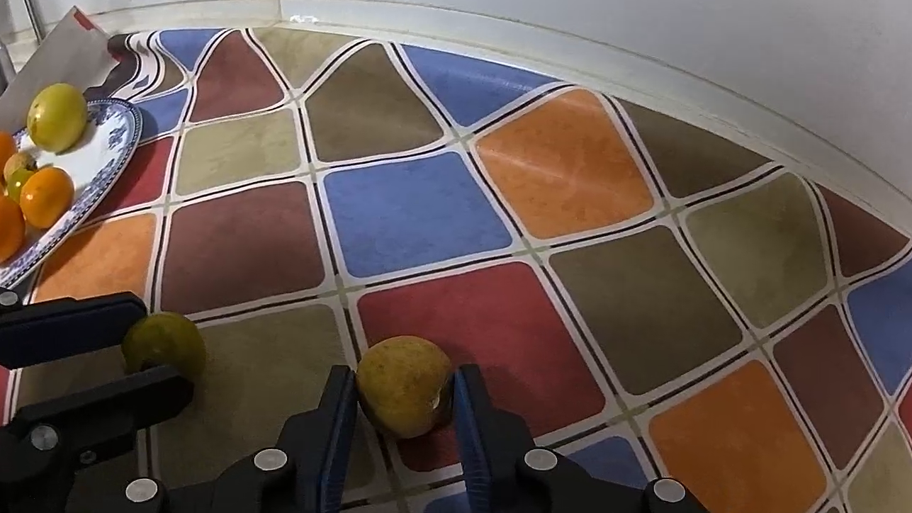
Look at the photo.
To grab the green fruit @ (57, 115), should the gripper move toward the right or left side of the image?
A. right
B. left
B
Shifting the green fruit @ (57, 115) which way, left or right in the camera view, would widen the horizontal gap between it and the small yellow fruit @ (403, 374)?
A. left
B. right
A
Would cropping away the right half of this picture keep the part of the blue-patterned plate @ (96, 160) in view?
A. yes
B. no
A
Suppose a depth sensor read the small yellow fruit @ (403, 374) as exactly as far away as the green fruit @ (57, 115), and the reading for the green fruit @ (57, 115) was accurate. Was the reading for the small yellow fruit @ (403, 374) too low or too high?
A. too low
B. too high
B
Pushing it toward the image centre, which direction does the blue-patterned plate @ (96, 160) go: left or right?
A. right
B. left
A
